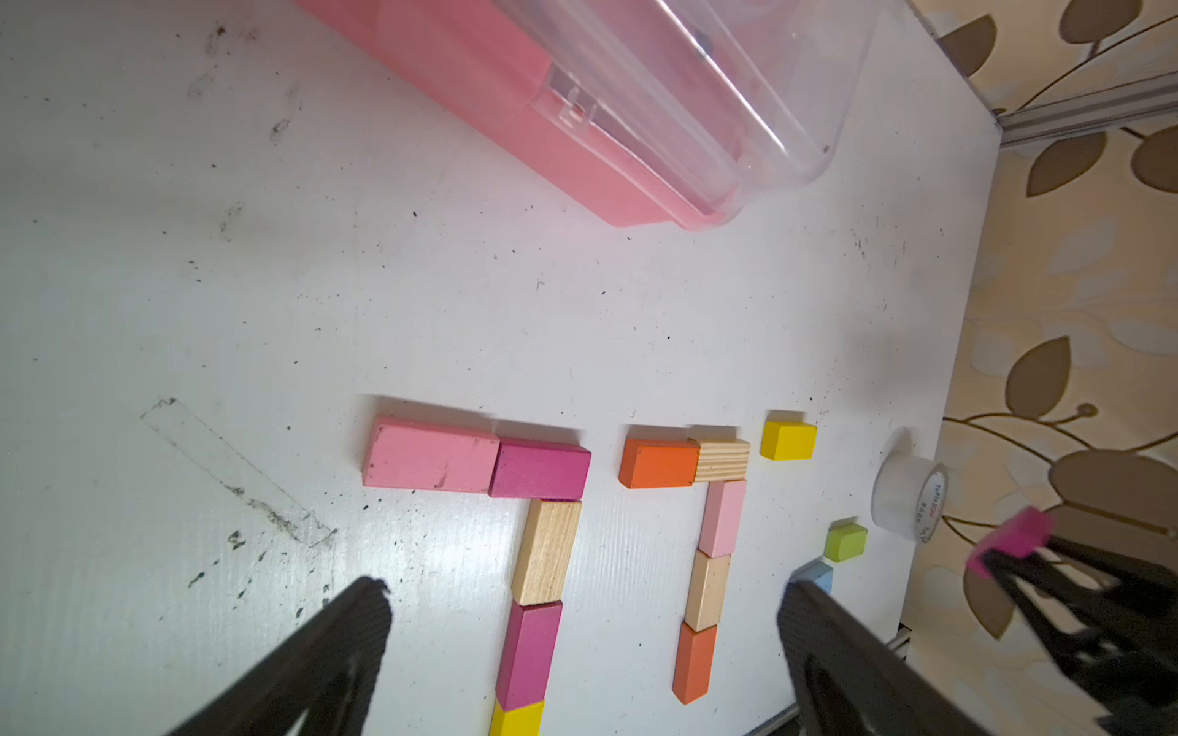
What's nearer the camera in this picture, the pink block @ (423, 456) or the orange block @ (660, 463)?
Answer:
pink block
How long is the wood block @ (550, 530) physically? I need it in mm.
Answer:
60
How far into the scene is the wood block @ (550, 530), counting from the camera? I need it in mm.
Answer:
245
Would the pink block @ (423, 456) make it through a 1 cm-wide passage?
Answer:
No.
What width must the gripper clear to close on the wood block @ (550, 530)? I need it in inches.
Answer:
1.2
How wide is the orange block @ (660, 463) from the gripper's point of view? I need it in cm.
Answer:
3.2
